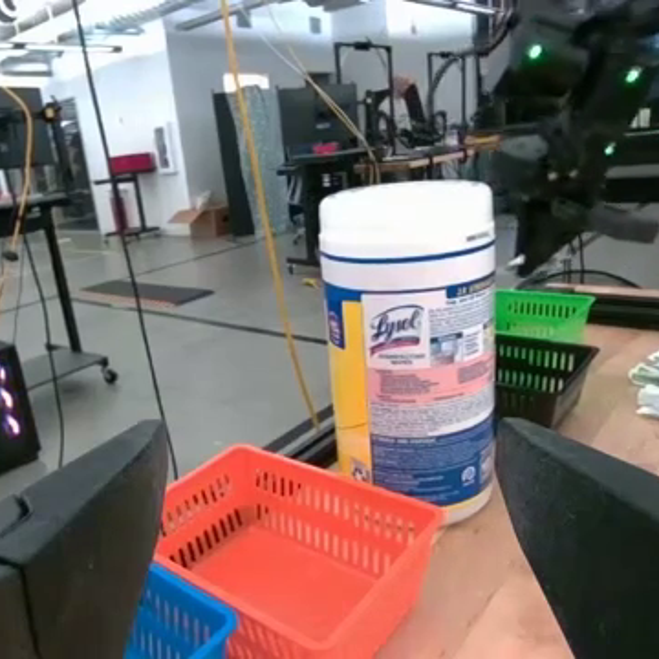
(1) To keep the part of the blue bin near (185, 623) in the shot while discarding one half, right or left, which half goes? Answer in JSON.
Solution: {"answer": "right"}
(2) If a hook dragged the blue bin near (185, 623) horizontally until it reached the nearer side edge of the picture, would it move right or left? Answer in JSON.
Solution: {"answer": "left"}
